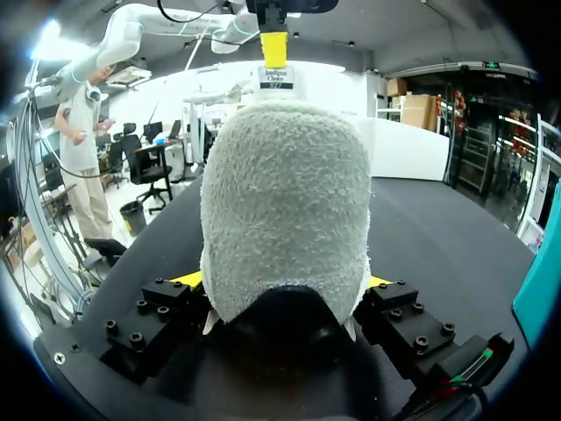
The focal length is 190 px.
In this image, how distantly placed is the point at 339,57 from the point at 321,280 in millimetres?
5341

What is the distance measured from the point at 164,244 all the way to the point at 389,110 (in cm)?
491.1

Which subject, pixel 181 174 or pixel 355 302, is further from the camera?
pixel 181 174

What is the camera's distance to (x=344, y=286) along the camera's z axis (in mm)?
61

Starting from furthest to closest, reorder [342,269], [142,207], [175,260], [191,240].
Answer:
[142,207] > [191,240] > [175,260] > [342,269]

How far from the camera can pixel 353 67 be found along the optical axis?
3584mm

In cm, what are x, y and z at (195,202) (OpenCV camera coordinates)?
(-13.5, -0.8, 27.0)

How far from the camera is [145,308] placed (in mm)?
56

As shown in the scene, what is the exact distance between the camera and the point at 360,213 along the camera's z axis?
6.0 cm

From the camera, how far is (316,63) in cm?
358.9

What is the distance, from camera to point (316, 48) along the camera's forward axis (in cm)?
332.2

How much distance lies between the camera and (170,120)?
3.835 meters

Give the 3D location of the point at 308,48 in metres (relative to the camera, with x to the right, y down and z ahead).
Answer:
(0.649, -3.927, 3.324)

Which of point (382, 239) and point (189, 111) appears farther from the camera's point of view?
point (189, 111)

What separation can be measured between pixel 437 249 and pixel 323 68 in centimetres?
508.2

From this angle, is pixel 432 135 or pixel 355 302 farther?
pixel 432 135

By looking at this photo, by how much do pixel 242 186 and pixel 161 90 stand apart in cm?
556.5

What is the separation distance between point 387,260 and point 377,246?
0.072 feet

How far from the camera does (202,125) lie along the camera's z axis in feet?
6.675

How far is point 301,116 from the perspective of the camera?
0.174 feet

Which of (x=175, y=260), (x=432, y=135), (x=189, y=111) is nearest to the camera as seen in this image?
(x=175, y=260)

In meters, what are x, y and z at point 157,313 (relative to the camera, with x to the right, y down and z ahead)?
(-0.052, 0.044, 0.055)

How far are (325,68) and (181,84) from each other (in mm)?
3744
